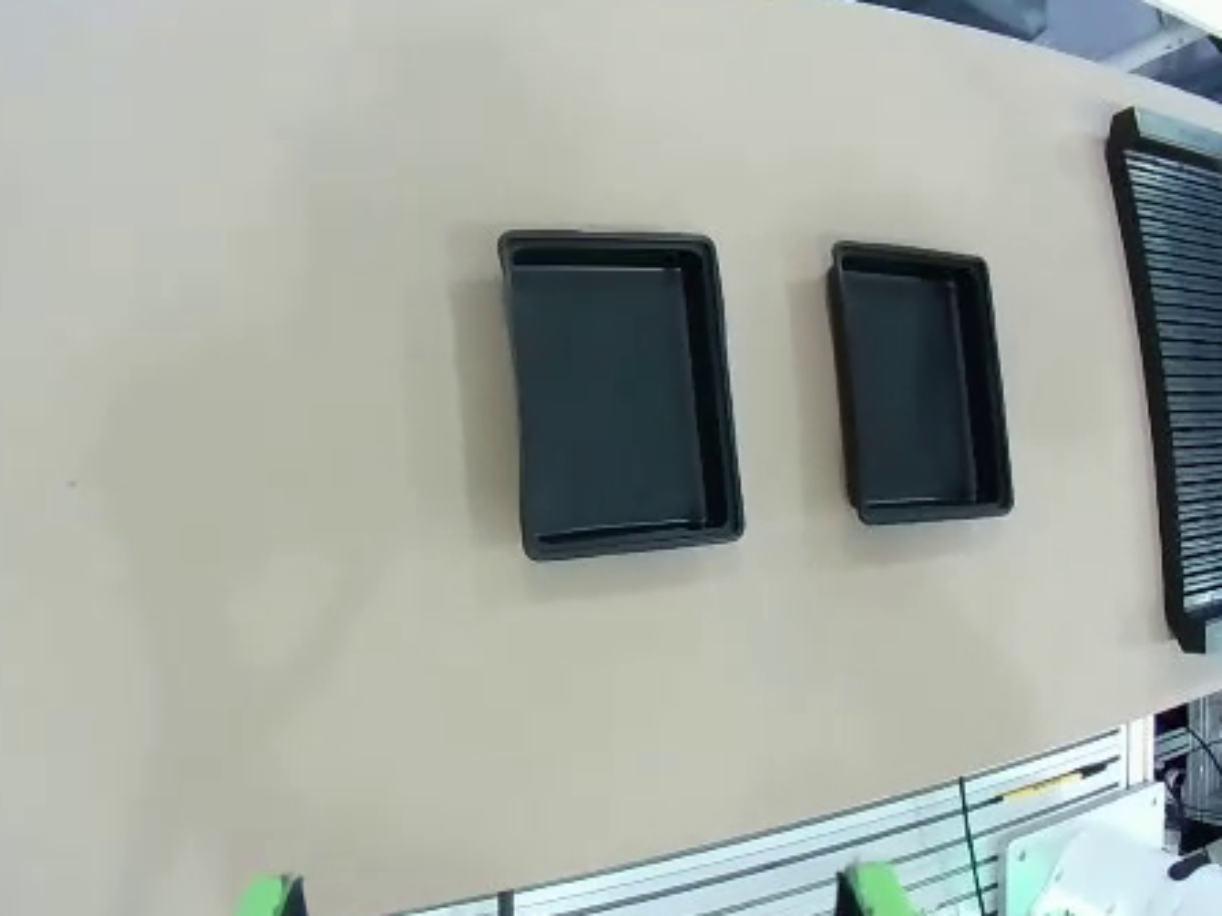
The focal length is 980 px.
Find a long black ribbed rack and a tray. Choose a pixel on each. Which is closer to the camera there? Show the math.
Long black ribbed rack: pixel (1168, 165), depth ≈ 72.9 cm
Tray: pixel (616, 315), depth ≈ 59.1 cm
Comparison: 59.1 < 72.9
Closer to the camera: tray
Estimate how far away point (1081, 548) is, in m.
0.723
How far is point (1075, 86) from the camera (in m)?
0.718
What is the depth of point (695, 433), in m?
0.609
